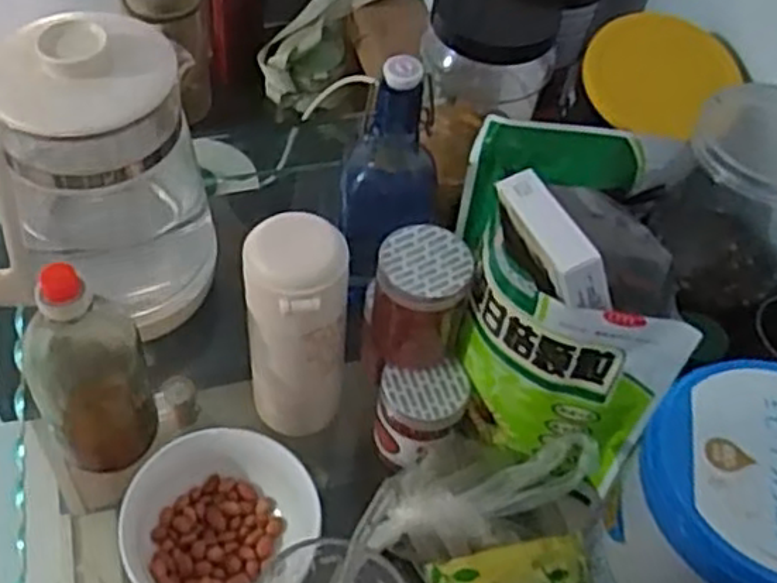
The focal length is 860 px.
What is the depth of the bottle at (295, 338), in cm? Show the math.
Edge pixels: (295, 211), (295, 437)
Real size ≈ 15.0 cm
Size in pixels = 437 - 211 = 226 px
Distance from the camera = focal length · real size / size in pixels = 860 · 15.0 / 226 = 57.1 cm
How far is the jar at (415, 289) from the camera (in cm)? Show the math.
Edge pixels: (435, 225), (401, 368)
Real size ≈ 9.6 cm
Size in pixels = √((435 - 401)² + (368 - 225)²) = 147 px
Distance from the camera = focal length · real size / size in pixels = 860 · 9.6 / 147 = 56.2 cm
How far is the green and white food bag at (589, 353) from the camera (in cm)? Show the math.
Edge pixels: (482, 238), (693, 353)
Real size ≈ 14.7 cm
Size in pixels = √((693 - 482)² + (353 - 238)²) = 240 px
Distance from the camera = focal length · real size / size in pixels = 860 · 14.7 / 240 = 52.7 cm
